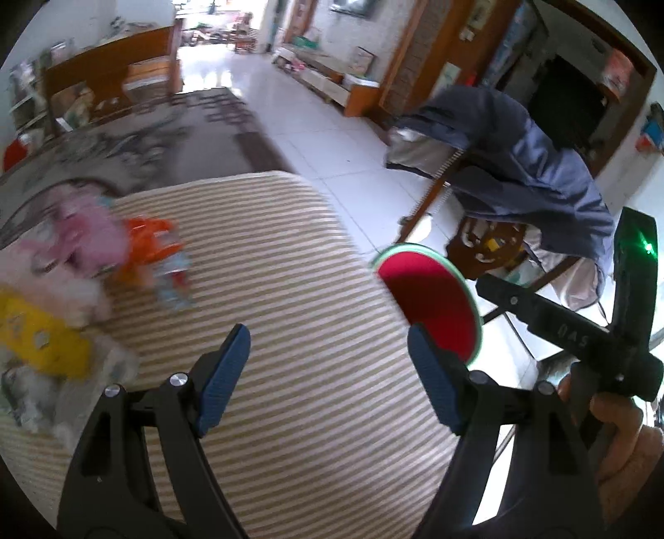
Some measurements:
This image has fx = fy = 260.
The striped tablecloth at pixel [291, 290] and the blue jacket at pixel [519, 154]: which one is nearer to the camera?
The striped tablecloth is closer to the camera.

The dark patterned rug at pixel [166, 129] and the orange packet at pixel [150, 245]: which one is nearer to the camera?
The orange packet is closer to the camera.

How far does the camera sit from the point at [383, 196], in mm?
Roughly 1653 mm.

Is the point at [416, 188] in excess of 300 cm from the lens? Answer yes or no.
no

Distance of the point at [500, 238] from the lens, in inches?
Looks like 20.3 in.

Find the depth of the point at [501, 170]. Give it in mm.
I'd estimate 425 mm.

